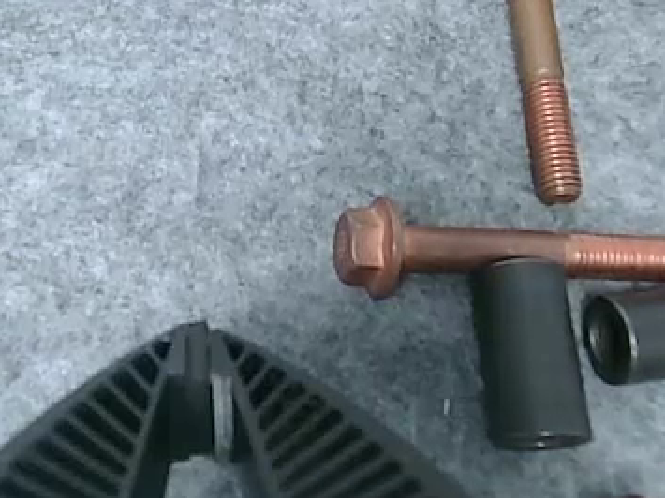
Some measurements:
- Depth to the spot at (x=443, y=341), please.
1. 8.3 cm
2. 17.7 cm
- 2.
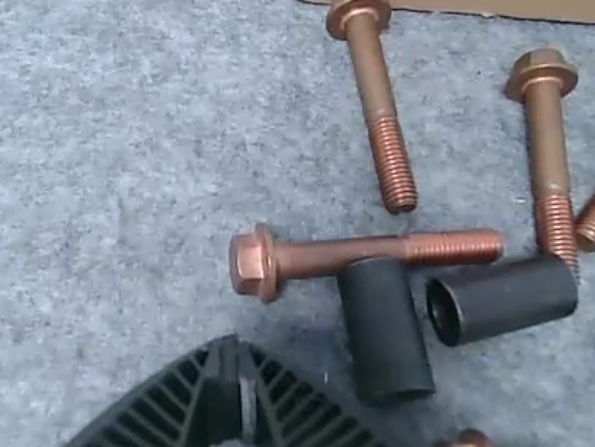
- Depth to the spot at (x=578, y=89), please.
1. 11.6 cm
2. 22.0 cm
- 2.
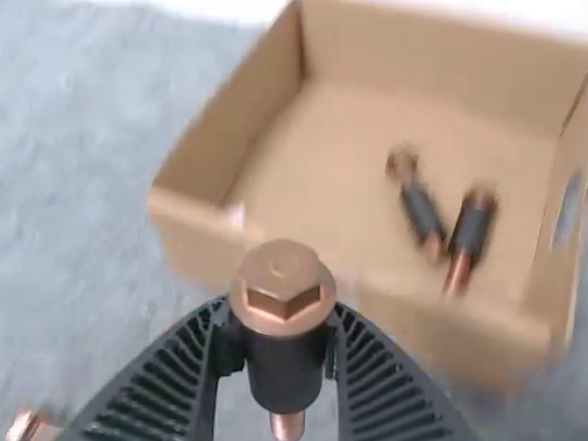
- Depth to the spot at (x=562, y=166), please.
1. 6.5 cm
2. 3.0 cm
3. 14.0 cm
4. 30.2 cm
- 4.
